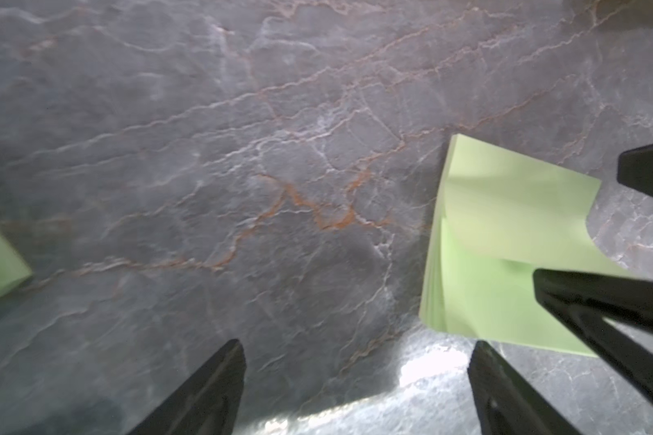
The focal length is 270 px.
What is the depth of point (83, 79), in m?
0.092
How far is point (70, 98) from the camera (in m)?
0.091
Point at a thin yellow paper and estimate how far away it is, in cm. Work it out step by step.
Location: (515, 184)
Edge pixels: (511, 342), (546, 162)
Span in the image = √((546 - 511)² + (342 - 162)²) = 183 px
Physical span ≈ 8.1 cm
Depth = focal length × physical span / span in the image = 270 × 8.1 / 183 = 12.0 cm
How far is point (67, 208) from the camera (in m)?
0.089
